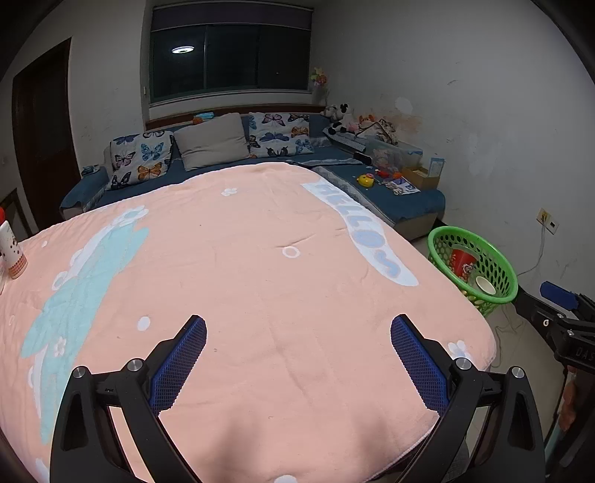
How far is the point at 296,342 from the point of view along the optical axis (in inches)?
9.13

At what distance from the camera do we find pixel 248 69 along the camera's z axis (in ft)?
6.90

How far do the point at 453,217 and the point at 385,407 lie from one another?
174.7cm

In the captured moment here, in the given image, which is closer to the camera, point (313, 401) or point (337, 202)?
point (313, 401)

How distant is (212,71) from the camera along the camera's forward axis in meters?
1.93

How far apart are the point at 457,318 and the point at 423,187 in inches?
58.24

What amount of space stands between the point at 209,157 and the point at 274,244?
1.66 metres

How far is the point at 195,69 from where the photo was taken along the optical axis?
1.83 m

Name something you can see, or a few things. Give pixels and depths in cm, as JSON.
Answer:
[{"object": "blue sofa", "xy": [409, 201], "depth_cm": 128.6}, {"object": "peach blanket", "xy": [260, 297], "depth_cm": 27.7}]

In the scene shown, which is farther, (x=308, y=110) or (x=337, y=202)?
(x=308, y=110)

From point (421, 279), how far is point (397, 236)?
0.380 ft

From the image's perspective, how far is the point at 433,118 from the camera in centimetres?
131.2

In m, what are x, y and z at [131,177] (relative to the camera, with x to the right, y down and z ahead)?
(-1.278, -0.578, 1.358)

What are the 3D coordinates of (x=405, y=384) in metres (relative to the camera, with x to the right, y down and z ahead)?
(0.111, 0.136, 0.188)

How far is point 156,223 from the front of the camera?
400 mm

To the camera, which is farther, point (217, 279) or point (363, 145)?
point (363, 145)

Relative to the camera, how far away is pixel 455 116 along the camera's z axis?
1131 millimetres

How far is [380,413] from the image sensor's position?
167 mm
